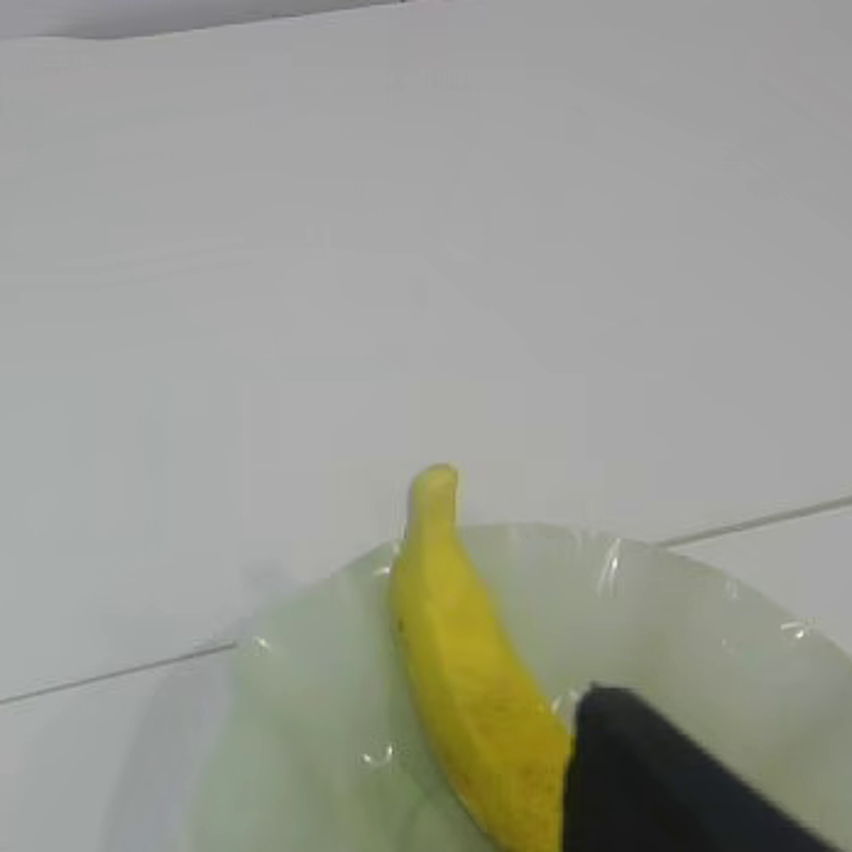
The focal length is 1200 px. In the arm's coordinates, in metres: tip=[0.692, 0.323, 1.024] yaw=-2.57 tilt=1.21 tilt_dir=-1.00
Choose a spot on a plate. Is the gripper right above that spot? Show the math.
Plate: pixel (792, 723)
Where the gripper would land: below the picture
Error right in the picture ≈ 0.171 m
Error up in the picture ≈ 0.167 m
Picture right, in the arm's axes = (cos(yaw), sin(yaw)) = (cos(-2.57), sin(-2.57)) = (-0.841, -0.541)
Picture up, in the arm's axes = (-sin(yaw), cos(yaw)) = (0.541, -0.841)
Move = error right × picture right + error up × picture up = 0.171 × (-0.841, -0.541) + 0.167 × (0.541, -0.841) = (-0.053, -0.233) m
New position = tip + move = (0.692, 0.323) + (-0.053, -0.233) = (0.639, 0.090) m
Length of the move = √((-0.053)² + (-0.233)²) = 0.239 m
Lined up (within 0.02 m)? 0.239 ≥ 0.02, so no
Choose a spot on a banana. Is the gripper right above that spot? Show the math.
Banana: pixel (485, 706)
Where the gripper would land: below the picture
Error right in the picture ≈ 0.073 m
Error up in the picture ≈ 0.172 m
Picture right, in the arm's axes = (cos(yaw), sin(yaw)) = (cos(-2.57), sin(-2.57)) = (-0.841, -0.541)
Picture up, in the arm's axes = (-sin(yaw), cos(yaw)) = (0.541, -0.841)
Move = error right × picture right + error up × picture up = 0.073 × (-0.841, -0.541) + 0.172 × (0.541, -0.841) = (0.032, -0.184) m
New position = tip + move = (0.692, 0.323) + (0.032, -0.184) = (0.724, 0.139) m
Length of the move = √(0.032² + (-0.184)²) = 0.187 m
Lined up (within 0.02 m)? 0.187 ≥ 0.02, so no
